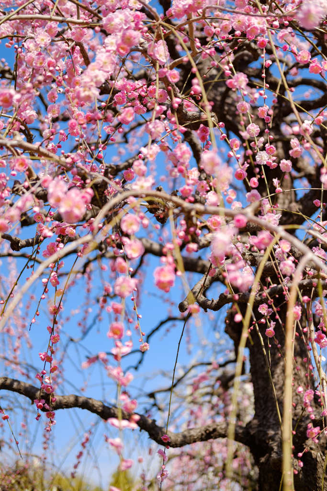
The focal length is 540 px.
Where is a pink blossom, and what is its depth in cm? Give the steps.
Position in the image: (72, 206)
Opposite edges: (70, 223), (74, 188)
Apparent size = √((74 - 70)² + (223 - 188)²) = 35 px
Actual size ≈ 2.6 cm
Depth = focal length × actual size / apparent size = 540 × 2.6 / 35 = 40.1 cm
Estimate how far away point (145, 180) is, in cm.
43.6
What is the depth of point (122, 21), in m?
0.514
